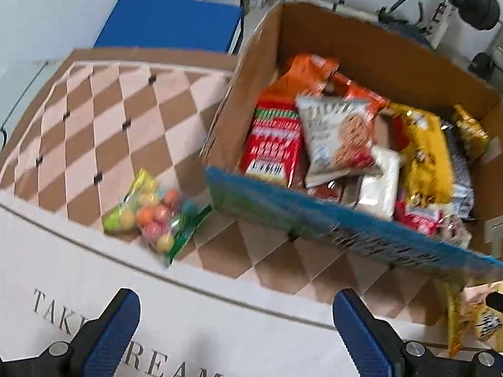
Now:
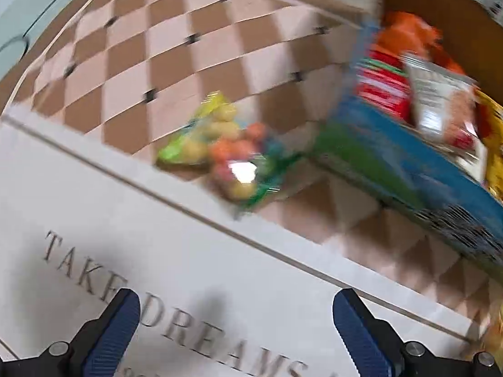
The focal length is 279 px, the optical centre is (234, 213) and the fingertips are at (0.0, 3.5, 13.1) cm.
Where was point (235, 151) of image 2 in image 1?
[153, 215]
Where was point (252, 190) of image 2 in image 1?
[170, 243]
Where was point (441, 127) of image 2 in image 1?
[333, 156]
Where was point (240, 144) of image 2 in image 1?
[157, 209]
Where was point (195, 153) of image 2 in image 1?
[128, 220]
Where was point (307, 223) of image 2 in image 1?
[225, 263]
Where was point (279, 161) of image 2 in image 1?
[189, 217]
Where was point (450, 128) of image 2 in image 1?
[343, 154]
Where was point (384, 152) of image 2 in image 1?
[261, 202]
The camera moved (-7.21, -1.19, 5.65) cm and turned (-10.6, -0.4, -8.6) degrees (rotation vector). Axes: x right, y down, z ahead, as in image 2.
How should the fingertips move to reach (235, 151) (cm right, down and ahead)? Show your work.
Same point in image 1: (153, 215)
Lens distortion: small
Without the rotation = (153, 215) rotated by (10.6, 0.4, 8.6) degrees = (158, 151)
Shift in x = 158 − 235 = -77 px
Pixels from centre = 158 − 234 = -76 px
Depth = (focal length × move right − pixels from centre × move ahead) ÷ shift = (279 × (-7.21) − (-76) × 5.65) ÷ (-77) = (-2011.59 − (-429.4)) ÷ (-77) = -1582.19 ÷ (-77) = 20.5 cm
Right of the camera ≈ 0.0 cm
Down from the camera ≈ -4.7 cm
Offset = (right, down, depth) − fingertips = (0.0, -4.7, 20.5) − (0.0, 3.5, 13.1) = (0.0, -8.2, 7.4) cm
Would the fingertips close on that exact spot? no
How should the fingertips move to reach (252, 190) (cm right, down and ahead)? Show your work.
Same point in image 1: (170, 243)
Lens distortion: small
Without the rotation = (170, 243) rotated by (10.6, 0.4, 8.6) degrees = (172, 182)
Shift in x = 172 − 252 = -80 px
Pixels from centre = 172 − 234 = -62 px
Depth = (focal length × move right − pixels from centre × move ahead) ÷ shift = (279 × (-7.21) − (-62) × 5.65) ÷ (-80) = (-2011.59 − (-350.3)) ÷ (-80) = -1661.29 ÷ (-80) = 20.8 cm
Right of the camera = (x − centre x) × depth ÷ focal length = (252 − 234) × 20.8 ÷ 279 = 1.3 cm
Down from the camera = (y − centre y) × depth ÷ focal length = (190 − 213) × 20.8 ÷ 279 = -1.7 cm
Offset = (right, down, depth) − fingertips = (1.3, -1.7, 20.8) − (0.0, 3.5, 13.1) = (1.3, -5.2, 7.7) cm
Would the fingertips close on that exact spot? no
